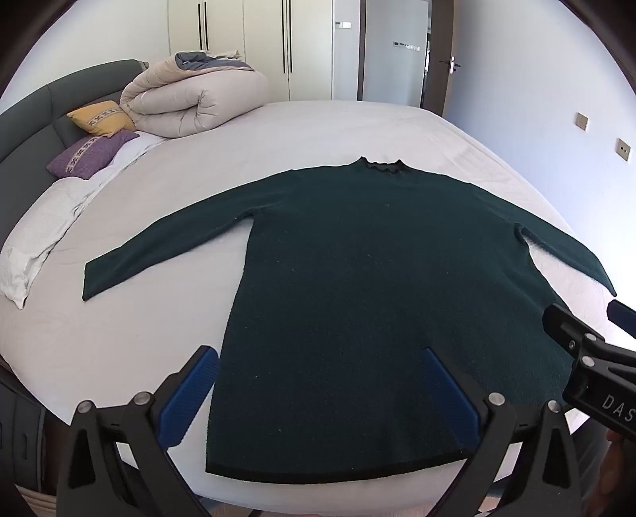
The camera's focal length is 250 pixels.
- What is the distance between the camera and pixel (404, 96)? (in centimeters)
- 274.0 cm
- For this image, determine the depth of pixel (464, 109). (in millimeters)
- 1501 mm
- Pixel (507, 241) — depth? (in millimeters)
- 315 mm
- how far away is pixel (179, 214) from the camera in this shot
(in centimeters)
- 39.9 cm
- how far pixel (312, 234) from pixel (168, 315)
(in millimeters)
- 221 mm
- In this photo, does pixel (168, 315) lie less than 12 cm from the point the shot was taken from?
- no
